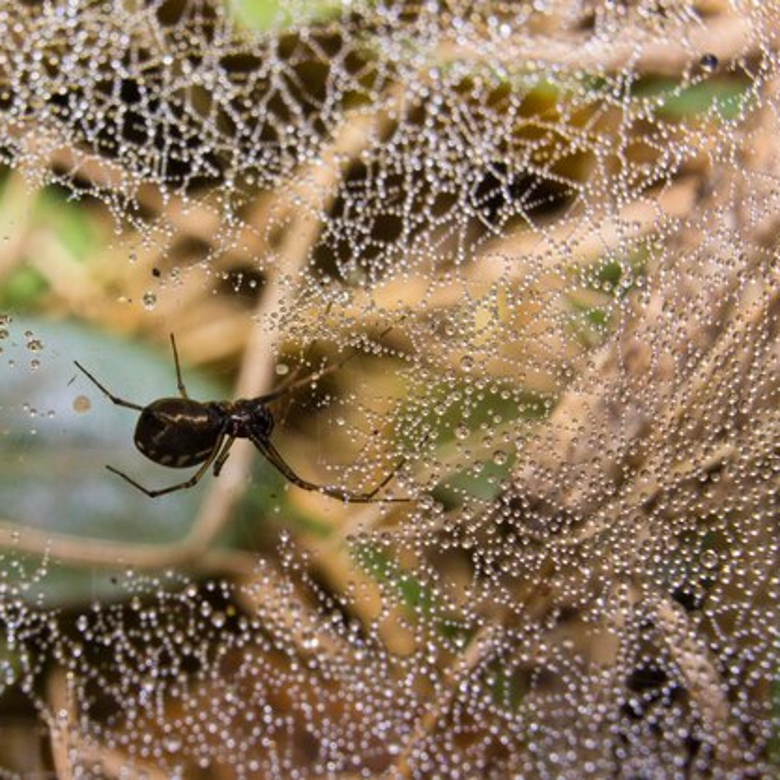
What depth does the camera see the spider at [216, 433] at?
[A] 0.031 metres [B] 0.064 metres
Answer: [B] 0.064 metres
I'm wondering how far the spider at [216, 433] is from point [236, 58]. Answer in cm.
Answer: 1.6 centimetres
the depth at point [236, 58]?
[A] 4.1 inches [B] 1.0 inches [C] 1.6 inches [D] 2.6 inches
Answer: [D] 2.6 inches
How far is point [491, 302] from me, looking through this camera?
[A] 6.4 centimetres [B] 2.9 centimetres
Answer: [A] 6.4 centimetres
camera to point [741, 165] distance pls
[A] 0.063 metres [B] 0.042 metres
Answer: [A] 0.063 metres
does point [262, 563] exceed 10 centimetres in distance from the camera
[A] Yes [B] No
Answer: [B] No
